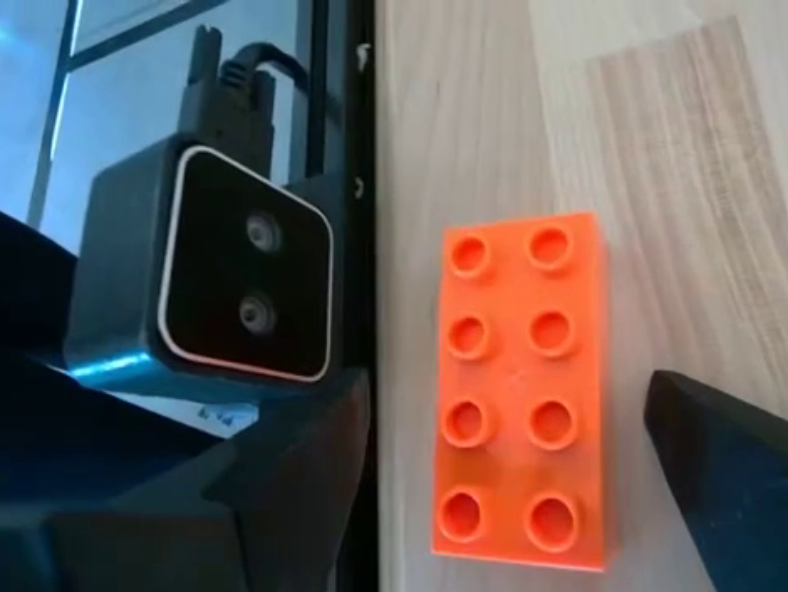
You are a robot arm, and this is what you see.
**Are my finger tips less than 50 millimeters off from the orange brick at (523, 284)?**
yes

